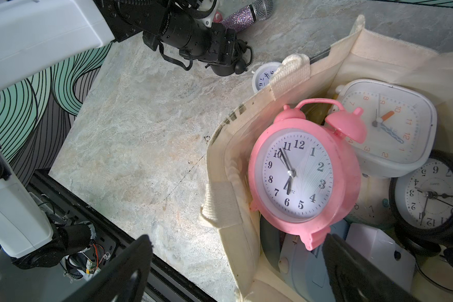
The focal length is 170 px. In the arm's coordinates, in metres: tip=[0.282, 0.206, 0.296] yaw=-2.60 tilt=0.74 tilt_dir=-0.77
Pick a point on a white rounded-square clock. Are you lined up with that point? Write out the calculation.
White rounded-square clock: pixel (390, 126)
Spot straight below the gripper: (258, 216)
Offset right in the picture ≈ 0.142 m
Offset up in the picture ≈ 0.089 m
Picture right, in the arm's axes = (cos(yaw), sin(yaw)) = (cos(-2.60), sin(-2.60)) = (-0.857, -0.516)
Picture up, in the arm's axes = (-sin(yaw), cos(yaw)) = (0.516, -0.857)
Move = offset right × picture right + offset up × picture up = 0.142 × (-0.857, -0.516) + 0.089 × (0.516, -0.857) = (-0.076, -0.150) m
Target = tip + move = (0.282, 0.206) + (-0.076, -0.150) = (0.206, 0.056) m
Distance to move = √((-0.076)² + (-0.150)²) = 0.168 m
Lined up (within 0.02 m)? 0.168 ≥ 0.02, so no
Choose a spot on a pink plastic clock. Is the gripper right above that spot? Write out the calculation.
Pink plastic clock: pixel (304, 174)
Spot straight below the gripper: (258, 216)
Offset right in the picture ≈ 0.049 m
Offset up in the picture ≈ 0.041 m
Picture right, in the arm's axes = (cos(yaw), sin(yaw)) = (cos(-2.60), sin(-2.60)) = (-0.857, -0.516)
Picture up, in the arm's axes = (-sin(yaw), cos(yaw)) = (0.516, -0.857)
Move = offset right × picture right + offset up × picture up = 0.049 × (-0.857, -0.516) + 0.041 × (0.516, -0.857) = (-0.021, -0.060) m
Target = tip + move = (0.282, 0.206) + (-0.021, -0.060) = (0.261, 0.146) m
Distance to move = √((-0.021)² + (-0.060)²) = 0.064 m
Lined up (within 0.02 m)? 0.064 ≥ 0.02, so no
